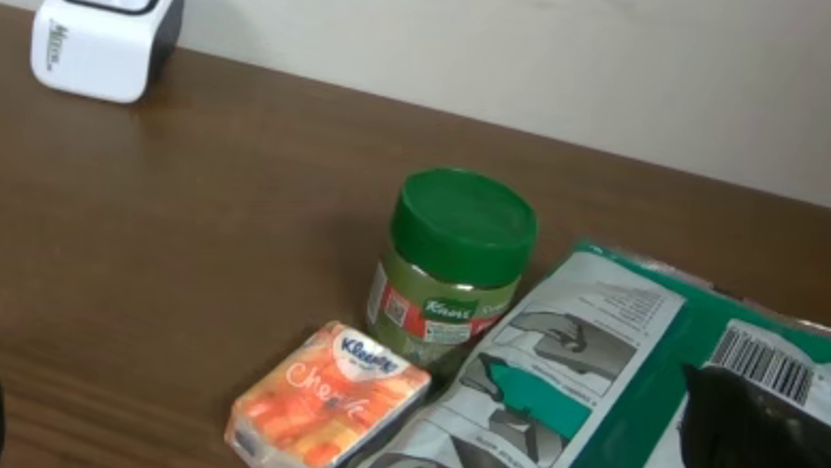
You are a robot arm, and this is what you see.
the small orange tissue pack near [345, 385] longest visible dimension	8 cm
Euclidean the green packet near [539, 449]–the small orange tissue pack near [345, 385]	8 cm
greater camera distance (the green packet near [539, 449], the small orange tissue pack near [345, 385])	the small orange tissue pack
distance from camera to the green-lidded jar near [464, 225]	31 cm
